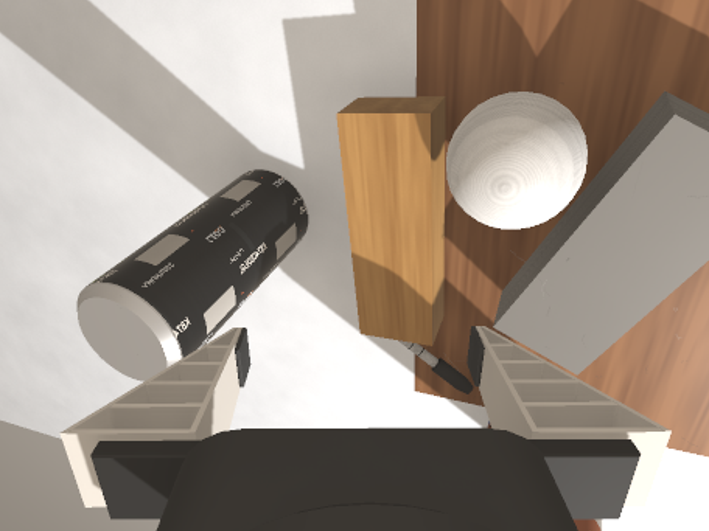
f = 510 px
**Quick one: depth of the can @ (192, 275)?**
I'd estimate 21.8 cm.

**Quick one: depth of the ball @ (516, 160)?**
I'd estimate 19.4 cm.

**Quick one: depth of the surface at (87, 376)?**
I'd estimate 51.2 cm.

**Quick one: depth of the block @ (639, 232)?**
I'd estimate 21.2 cm.

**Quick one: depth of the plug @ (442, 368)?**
I'd estimate 32.1 cm.

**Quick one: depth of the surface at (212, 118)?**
I'd estimate 29.8 cm.

